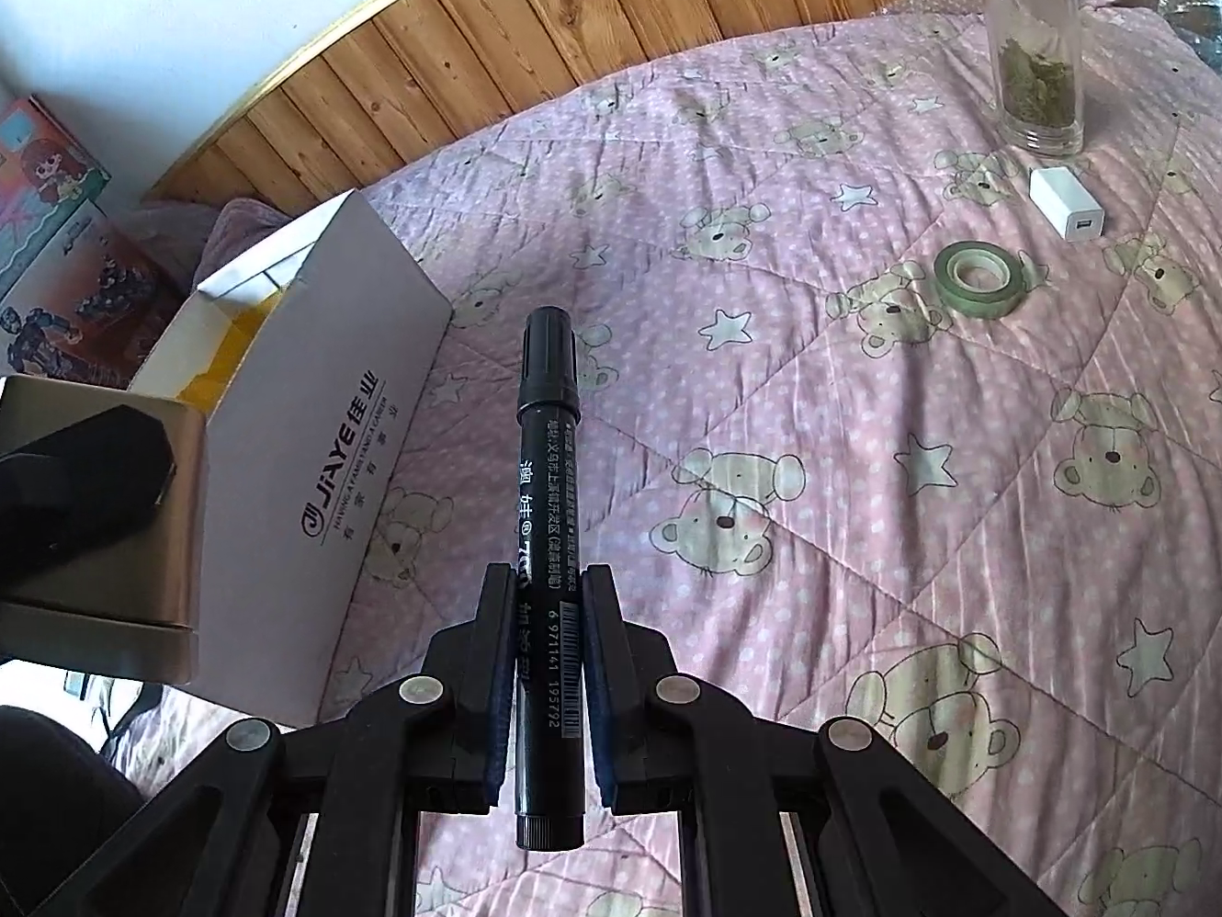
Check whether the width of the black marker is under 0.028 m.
Yes
